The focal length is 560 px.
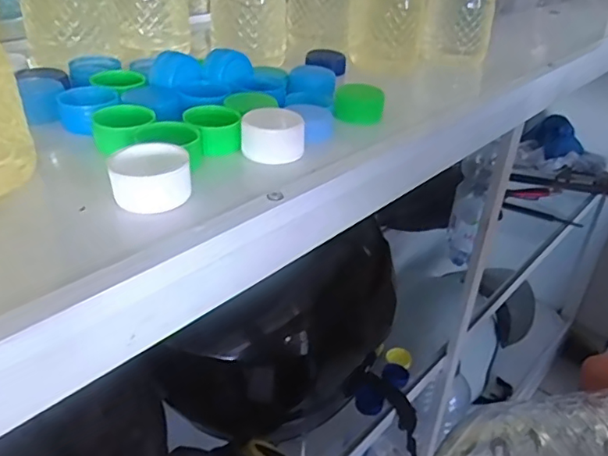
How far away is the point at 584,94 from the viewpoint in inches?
40.71

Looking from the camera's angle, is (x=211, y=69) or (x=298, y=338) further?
(x=298, y=338)

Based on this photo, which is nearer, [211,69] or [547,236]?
[211,69]

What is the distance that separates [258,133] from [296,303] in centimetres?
28.6

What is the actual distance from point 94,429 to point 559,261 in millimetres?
1147

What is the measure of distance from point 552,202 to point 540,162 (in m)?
0.094

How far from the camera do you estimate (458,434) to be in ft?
0.922

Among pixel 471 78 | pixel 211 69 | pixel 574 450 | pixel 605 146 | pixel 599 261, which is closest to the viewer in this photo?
pixel 574 450

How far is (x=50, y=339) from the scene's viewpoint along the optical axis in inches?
7.87

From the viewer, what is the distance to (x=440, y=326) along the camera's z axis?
1116 mm

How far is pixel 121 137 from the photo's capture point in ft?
0.930

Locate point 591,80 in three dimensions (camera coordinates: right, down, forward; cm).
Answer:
(53.7, -27.5, 100.9)

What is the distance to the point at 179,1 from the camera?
0.417 m

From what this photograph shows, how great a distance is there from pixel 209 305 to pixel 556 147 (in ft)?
3.153

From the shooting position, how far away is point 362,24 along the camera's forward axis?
429 millimetres

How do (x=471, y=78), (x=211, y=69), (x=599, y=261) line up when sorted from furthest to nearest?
1. (x=599, y=261)
2. (x=471, y=78)
3. (x=211, y=69)

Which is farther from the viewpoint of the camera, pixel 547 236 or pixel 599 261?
pixel 599 261

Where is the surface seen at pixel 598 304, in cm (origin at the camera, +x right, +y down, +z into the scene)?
(67.9, 17.6, 124.3)

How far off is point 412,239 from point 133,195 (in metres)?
0.912

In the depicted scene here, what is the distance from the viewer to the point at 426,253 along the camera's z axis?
1.110 m

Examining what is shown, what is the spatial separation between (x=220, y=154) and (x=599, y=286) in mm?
1185

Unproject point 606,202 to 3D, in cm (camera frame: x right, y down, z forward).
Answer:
(63.2, -5.3, 112.6)

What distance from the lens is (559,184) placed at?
3.443 ft
